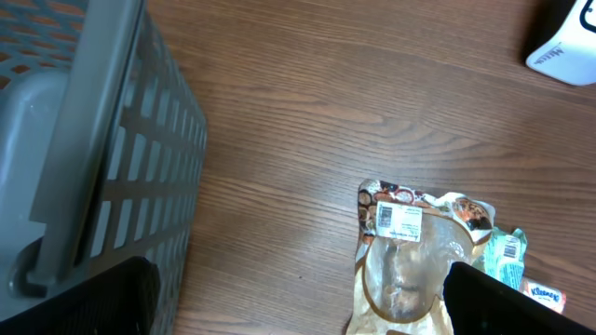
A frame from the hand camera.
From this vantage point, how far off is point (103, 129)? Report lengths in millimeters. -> Looks like 105 mm.
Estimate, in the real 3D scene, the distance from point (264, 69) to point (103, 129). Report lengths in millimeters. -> approx 307 mm
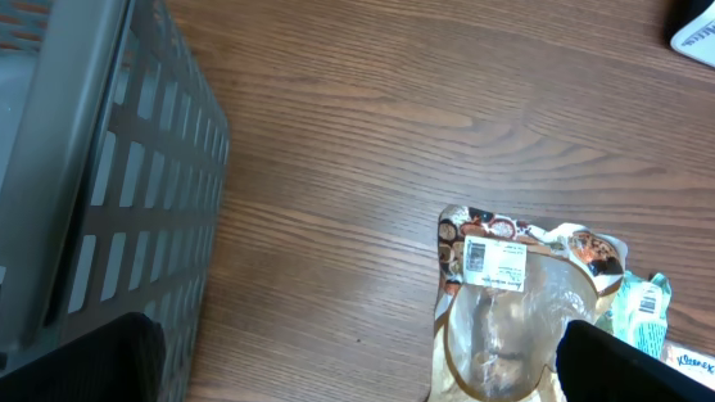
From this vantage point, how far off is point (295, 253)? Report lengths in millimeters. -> Looks like 373 mm.
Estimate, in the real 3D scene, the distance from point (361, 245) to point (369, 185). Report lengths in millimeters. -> approx 55 mm
